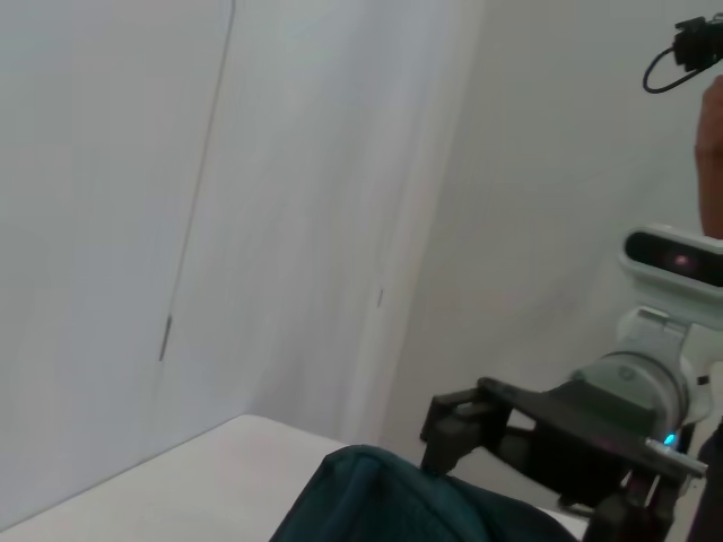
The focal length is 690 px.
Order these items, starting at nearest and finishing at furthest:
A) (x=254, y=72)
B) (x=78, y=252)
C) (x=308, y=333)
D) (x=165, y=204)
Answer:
1. (x=78, y=252)
2. (x=165, y=204)
3. (x=254, y=72)
4. (x=308, y=333)

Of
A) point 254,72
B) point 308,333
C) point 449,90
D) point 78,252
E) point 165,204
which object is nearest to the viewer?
point 78,252

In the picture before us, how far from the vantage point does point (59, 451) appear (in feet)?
1.690

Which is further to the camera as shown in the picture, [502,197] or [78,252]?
[502,197]

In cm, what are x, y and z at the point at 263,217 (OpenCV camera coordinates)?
(-9.7, -6.1, 74.0)

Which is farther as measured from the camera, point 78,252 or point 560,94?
point 560,94

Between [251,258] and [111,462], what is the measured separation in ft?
0.826

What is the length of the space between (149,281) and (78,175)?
130 millimetres

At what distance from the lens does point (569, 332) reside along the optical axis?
155.4 cm

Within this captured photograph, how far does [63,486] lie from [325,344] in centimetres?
56.2

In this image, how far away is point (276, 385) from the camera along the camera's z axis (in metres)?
0.904

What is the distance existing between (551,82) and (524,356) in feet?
2.036

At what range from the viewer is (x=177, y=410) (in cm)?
67.0

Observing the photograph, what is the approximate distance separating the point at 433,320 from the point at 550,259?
0.304 metres

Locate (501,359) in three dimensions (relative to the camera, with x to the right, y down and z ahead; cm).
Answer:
(34.1, 19.8, 159.8)

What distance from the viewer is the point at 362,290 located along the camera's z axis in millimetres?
1178

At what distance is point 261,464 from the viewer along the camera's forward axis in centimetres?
70.1

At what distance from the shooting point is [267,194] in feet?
2.409

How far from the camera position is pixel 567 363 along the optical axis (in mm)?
1557

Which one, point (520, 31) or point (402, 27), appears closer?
point (402, 27)

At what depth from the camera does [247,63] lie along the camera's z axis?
63.0cm

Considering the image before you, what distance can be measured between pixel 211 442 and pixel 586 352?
1057mm

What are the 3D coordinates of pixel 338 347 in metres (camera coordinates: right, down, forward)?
(-0.025, 0.120, 1.132)
